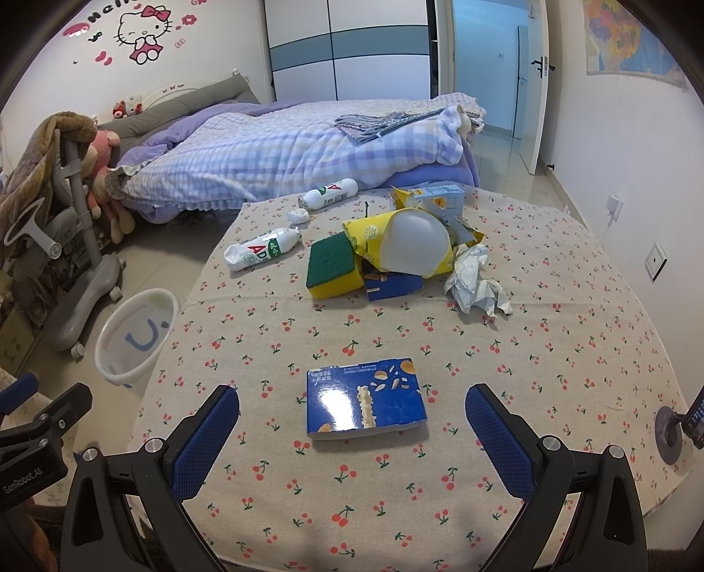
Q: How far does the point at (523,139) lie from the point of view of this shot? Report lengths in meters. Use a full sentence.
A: Looking through the camera, the point at (523,139) is about 1.825 m away.
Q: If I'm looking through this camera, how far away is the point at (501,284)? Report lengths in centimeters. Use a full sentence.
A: Relative to the camera, the point at (501,284) sits at a depth of 31.4 cm.
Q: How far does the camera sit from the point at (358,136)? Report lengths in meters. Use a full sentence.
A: The point at (358,136) has a depth from the camera of 0.461 m.
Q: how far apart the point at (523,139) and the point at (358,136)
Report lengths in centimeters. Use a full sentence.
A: The direct distance between the point at (523,139) and the point at (358,136) works out to 245.7 cm.
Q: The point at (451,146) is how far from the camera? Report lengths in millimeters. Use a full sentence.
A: From where the picture was taken, the point at (451,146) is about 402 mm away.
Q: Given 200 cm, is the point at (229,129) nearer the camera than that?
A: Yep.
